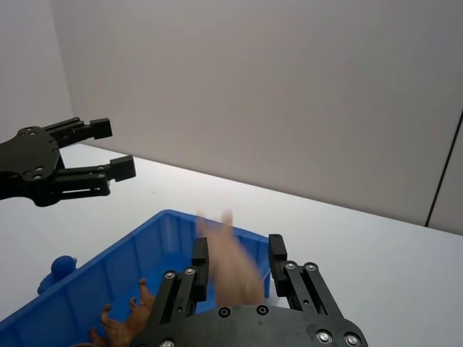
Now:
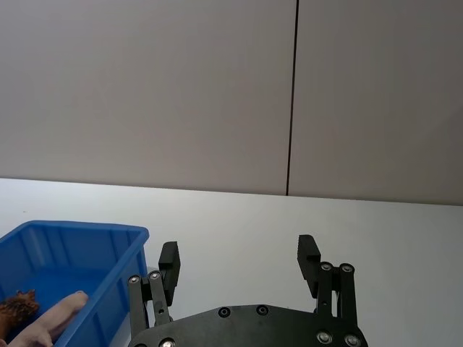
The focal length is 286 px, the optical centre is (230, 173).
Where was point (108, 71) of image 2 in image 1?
[247, 67]
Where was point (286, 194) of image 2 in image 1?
[426, 225]
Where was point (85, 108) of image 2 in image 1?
[217, 102]
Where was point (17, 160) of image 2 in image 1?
[150, 143]
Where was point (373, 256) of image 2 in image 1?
out of view
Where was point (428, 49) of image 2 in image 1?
out of view
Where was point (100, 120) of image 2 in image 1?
[229, 115]
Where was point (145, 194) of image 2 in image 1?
[261, 196]
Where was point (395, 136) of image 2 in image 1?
out of view
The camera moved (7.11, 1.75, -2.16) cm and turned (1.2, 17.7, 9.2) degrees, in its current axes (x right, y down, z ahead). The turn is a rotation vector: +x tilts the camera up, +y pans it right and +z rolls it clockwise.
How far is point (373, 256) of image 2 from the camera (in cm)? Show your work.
Match in image 1: out of view, so can't triangulate
Estimated depth ≈ 40.9 cm
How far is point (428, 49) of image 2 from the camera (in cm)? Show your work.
Match in image 1: out of view, so can't triangulate
Estimated depth ≈ 44.2 cm
